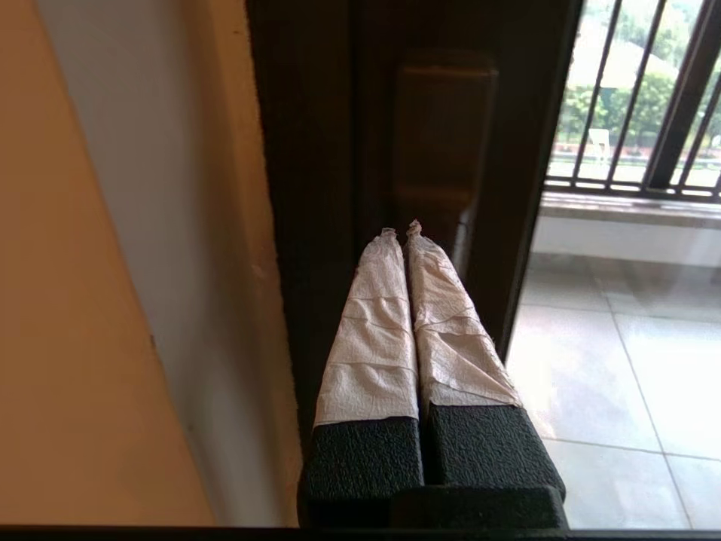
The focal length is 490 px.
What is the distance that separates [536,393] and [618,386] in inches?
9.64

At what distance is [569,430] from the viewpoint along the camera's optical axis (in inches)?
52.10

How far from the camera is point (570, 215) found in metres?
1.716

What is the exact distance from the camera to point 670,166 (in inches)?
69.83

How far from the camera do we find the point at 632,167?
180.0 centimetres

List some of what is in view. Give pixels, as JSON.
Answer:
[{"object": "handle", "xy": [444, 135]}]

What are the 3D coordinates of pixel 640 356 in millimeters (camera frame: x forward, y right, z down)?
(1519, 876, 267)

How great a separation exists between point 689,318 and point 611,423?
579 millimetres

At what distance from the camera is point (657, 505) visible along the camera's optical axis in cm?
115.8

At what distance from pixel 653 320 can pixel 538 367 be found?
47.9cm

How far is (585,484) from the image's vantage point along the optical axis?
3.942ft

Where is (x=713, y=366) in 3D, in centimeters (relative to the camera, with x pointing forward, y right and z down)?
(148.1, 107.8, 29.4)

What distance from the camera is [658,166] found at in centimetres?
177.2

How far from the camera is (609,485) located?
3.940 ft

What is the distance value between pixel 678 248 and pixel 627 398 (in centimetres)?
65.8
